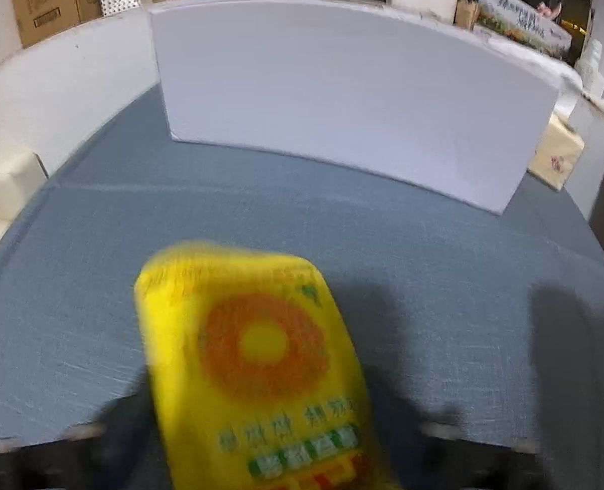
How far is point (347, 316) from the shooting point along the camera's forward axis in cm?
14.1

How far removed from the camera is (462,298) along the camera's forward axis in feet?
0.509

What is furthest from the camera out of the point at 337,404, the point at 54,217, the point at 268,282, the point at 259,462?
the point at 54,217

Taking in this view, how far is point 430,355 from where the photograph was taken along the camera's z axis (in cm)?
13.0

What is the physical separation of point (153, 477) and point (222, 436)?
0.044 metres

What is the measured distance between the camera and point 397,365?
0.126 meters

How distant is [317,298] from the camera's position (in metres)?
0.130

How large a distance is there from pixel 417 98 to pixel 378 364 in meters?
0.162

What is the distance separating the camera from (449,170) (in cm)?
20.6

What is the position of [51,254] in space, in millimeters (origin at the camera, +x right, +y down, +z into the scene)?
(-158, 0, 149)

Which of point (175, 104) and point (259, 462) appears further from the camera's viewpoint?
point (175, 104)

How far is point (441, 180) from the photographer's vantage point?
0.702ft

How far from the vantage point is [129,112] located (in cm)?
29.4

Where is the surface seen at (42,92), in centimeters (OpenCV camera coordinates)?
(-49.7, -33.7, 39.9)

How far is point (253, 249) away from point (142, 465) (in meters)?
0.118

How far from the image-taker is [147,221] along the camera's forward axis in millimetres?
172

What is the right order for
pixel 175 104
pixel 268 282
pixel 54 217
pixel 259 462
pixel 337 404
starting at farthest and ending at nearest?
1. pixel 175 104
2. pixel 54 217
3. pixel 268 282
4. pixel 337 404
5. pixel 259 462

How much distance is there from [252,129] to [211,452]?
21.4cm

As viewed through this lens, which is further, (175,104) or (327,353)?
(175,104)

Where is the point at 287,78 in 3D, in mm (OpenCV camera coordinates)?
(-6, -114, 188)

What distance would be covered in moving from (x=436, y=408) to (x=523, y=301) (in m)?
0.103

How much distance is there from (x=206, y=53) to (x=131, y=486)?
252 millimetres
